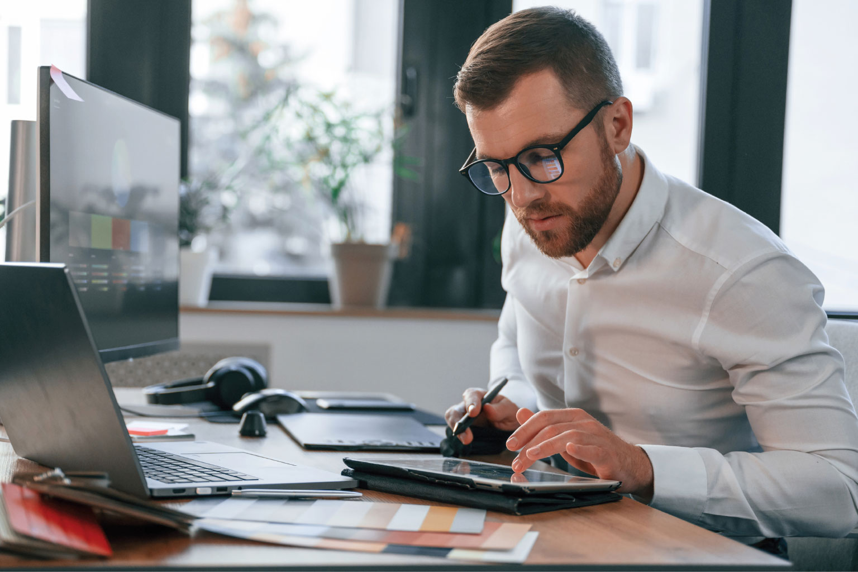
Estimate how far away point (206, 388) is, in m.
1.52
